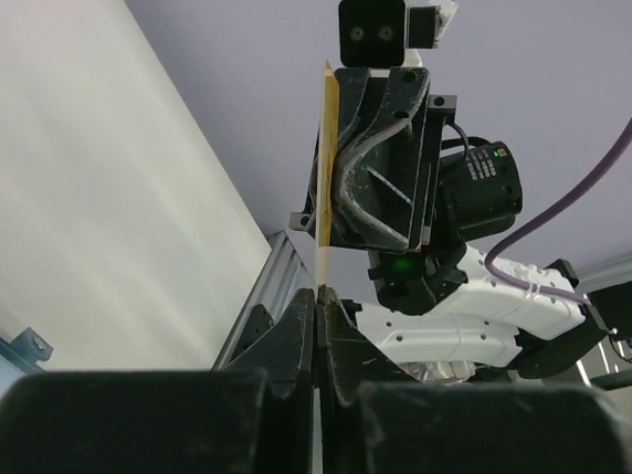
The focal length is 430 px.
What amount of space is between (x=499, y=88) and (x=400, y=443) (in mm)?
701

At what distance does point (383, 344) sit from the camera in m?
0.461

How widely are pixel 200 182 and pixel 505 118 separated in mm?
464

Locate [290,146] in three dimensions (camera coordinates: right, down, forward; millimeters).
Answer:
(-43, -150, 720)

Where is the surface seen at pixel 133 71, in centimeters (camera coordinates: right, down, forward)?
(-23.6, -21.4, 55.5)

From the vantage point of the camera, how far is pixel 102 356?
0.357m

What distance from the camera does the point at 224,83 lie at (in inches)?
26.90

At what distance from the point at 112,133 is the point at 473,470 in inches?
20.46

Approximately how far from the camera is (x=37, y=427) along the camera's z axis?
3.2cm

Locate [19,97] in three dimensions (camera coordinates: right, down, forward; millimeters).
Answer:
(-263, -123, 378)

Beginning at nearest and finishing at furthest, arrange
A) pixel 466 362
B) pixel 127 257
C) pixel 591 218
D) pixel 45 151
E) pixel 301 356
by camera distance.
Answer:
pixel 301 356
pixel 45 151
pixel 127 257
pixel 466 362
pixel 591 218

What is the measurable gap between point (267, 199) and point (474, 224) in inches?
19.99

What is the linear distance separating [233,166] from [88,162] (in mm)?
336

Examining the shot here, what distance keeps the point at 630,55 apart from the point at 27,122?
2.427ft

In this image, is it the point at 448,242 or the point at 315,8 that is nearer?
the point at 448,242

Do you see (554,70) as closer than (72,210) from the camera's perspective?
No

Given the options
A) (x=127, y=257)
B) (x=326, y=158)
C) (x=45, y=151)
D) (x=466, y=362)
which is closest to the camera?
(x=326, y=158)

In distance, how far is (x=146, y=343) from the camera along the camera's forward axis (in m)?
0.407

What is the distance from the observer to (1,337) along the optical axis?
0.291m

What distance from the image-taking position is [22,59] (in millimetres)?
397

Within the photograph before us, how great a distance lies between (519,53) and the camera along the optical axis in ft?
2.004

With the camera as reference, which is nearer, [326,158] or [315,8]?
[326,158]

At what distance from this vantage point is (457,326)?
0.472 meters
